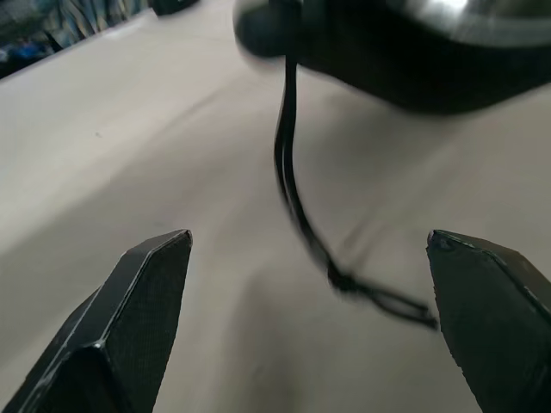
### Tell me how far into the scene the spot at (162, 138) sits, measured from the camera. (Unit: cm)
22.6 centimeters

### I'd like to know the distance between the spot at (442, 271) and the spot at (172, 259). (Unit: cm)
7.0 centimeters

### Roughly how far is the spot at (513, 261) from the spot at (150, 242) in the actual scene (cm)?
8.2 centimeters

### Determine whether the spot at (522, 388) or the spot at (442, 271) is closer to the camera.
The spot at (522, 388)

